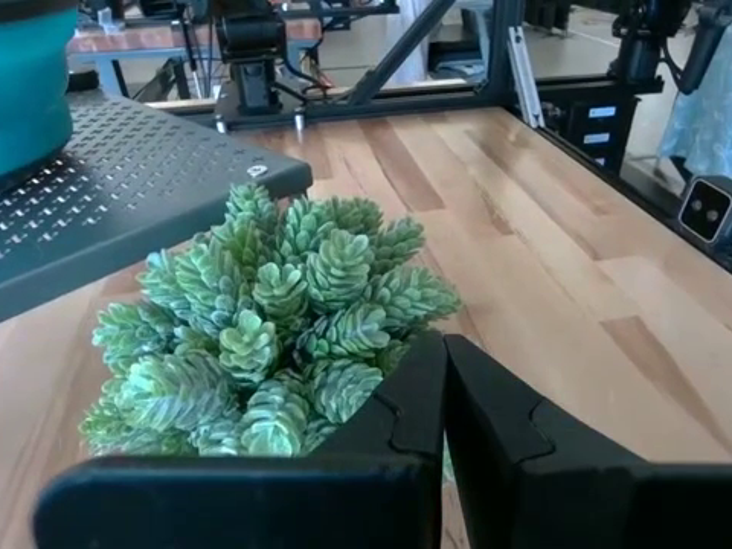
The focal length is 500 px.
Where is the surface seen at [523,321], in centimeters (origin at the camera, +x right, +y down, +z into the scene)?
(11.7, 3.5, 36.0)

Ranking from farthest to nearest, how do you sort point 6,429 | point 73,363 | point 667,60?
point 667,60 > point 73,363 > point 6,429

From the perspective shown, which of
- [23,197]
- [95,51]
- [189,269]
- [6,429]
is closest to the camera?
[189,269]

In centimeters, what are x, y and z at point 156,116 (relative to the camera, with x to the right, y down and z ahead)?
(-13.5, -10.2, 32.8)

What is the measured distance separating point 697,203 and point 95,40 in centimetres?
208.6

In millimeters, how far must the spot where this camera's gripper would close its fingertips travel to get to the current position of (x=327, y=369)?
65

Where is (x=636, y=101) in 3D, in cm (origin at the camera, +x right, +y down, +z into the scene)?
(48.4, -31.0, 85.1)

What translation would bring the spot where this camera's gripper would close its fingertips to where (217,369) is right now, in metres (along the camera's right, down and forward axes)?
(-0.064, 0.010, 0.050)

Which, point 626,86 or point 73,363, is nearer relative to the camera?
point 73,363

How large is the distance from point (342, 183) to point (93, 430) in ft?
1.426

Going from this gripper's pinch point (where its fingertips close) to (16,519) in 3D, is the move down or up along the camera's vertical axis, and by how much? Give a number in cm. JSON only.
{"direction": "down", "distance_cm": 10.4}

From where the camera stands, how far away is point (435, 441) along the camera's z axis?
2.43 inches

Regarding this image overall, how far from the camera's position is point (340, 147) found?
68.7 cm

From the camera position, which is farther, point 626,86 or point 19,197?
point 626,86

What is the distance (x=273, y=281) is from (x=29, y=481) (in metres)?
0.215

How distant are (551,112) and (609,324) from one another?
1.978 ft

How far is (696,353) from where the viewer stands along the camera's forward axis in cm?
32.1

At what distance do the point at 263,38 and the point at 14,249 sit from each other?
22.90 inches

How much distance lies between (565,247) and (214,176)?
12.68 inches

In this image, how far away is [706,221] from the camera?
1.364 feet

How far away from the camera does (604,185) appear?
546 mm

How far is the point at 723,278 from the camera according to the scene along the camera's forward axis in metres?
0.388

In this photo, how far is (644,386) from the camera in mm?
301

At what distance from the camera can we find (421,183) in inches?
22.45

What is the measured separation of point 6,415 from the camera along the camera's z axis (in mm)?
316

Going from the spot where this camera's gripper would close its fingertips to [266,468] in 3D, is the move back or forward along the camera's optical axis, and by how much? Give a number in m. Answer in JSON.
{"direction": "back", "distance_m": 0.073}

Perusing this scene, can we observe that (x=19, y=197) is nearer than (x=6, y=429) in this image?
Yes
